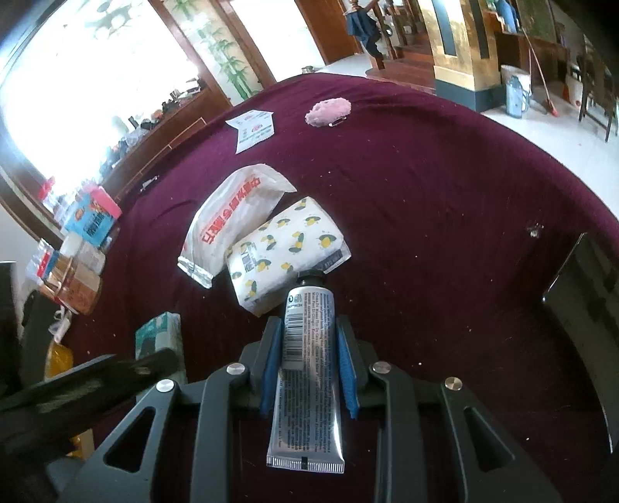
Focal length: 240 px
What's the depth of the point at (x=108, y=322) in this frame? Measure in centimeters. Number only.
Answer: 23.8
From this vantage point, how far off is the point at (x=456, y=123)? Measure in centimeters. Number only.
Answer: 17.8
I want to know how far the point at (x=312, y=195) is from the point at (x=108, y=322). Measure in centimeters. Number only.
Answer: 32.0
